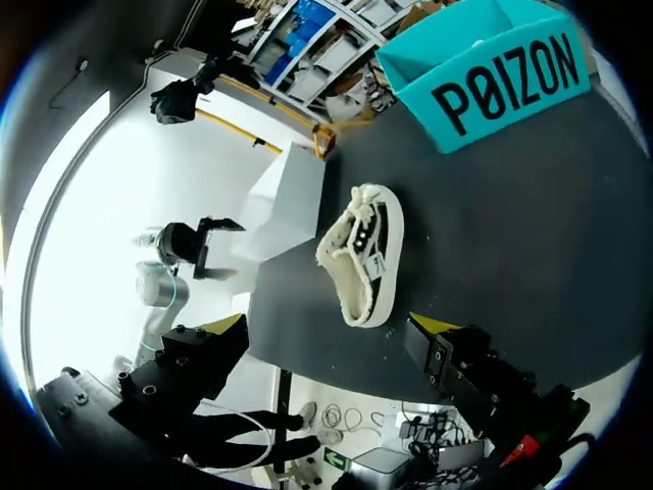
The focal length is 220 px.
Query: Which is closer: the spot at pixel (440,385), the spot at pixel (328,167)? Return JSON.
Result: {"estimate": "spot at pixel (440,385)"}
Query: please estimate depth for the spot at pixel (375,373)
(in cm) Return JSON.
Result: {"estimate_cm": 30}
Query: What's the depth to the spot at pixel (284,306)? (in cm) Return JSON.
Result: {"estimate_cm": 59}
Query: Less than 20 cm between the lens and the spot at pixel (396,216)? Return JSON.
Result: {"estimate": false}
